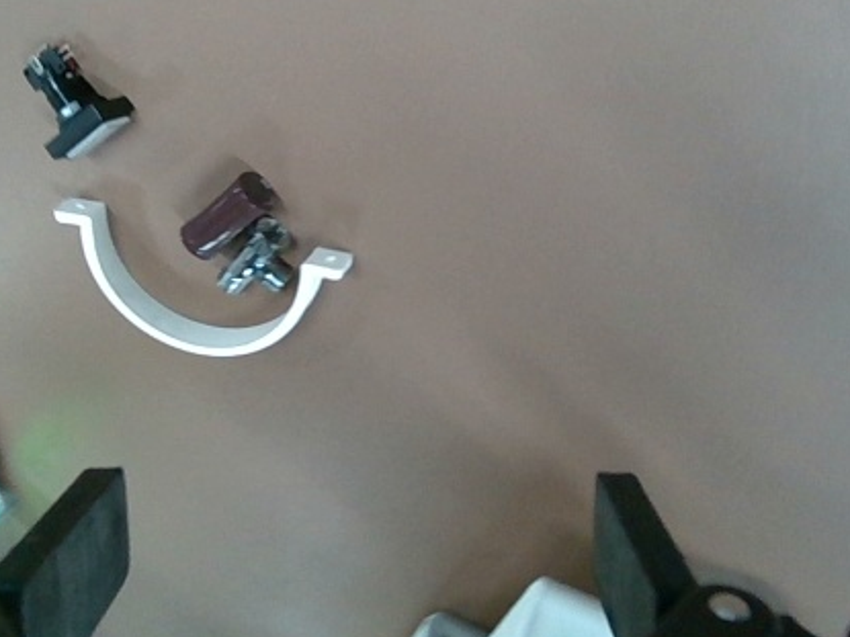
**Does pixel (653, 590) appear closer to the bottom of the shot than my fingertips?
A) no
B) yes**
B

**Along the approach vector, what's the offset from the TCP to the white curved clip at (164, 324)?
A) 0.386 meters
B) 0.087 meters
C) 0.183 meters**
A

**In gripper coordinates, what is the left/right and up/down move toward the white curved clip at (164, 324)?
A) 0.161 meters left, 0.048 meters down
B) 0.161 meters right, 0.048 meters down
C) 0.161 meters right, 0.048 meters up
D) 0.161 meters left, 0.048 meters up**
A

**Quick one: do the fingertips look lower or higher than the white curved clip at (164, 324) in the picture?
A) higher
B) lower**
B

